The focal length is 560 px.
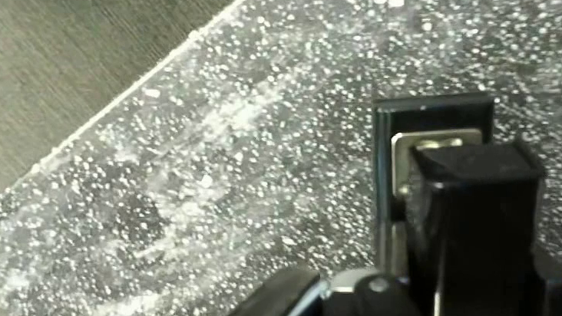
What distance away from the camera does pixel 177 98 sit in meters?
0.269

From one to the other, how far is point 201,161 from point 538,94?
6.27 inches

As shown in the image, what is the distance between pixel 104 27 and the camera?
1.109 m

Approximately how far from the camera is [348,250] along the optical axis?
27.6 cm

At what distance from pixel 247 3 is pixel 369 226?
0.116 m

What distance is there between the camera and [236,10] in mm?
257

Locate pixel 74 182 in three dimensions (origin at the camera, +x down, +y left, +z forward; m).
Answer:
(0.012, 0.096, 0.284)

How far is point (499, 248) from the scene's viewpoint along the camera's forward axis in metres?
0.129

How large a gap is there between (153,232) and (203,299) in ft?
0.140

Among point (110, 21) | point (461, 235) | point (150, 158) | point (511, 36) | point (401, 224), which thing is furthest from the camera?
point (110, 21)

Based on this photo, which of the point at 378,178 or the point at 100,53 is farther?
the point at 100,53

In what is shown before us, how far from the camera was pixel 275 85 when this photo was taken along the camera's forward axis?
26.2 cm

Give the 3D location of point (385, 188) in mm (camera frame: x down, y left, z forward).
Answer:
(9, -32, 173)

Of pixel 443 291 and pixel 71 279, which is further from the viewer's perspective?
pixel 71 279

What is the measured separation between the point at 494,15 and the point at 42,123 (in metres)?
1.077

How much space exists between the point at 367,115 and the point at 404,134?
94mm

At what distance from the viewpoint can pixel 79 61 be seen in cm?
113.3

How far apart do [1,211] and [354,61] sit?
0.184 m

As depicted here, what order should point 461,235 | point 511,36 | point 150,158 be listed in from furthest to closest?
point 150,158
point 511,36
point 461,235

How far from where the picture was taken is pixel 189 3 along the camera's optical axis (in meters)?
1.089

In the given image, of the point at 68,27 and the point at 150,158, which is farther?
the point at 68,27

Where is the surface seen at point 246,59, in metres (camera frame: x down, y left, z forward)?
(-0.044, 0.014, 0.261)

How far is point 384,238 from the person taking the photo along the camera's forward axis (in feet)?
0.587
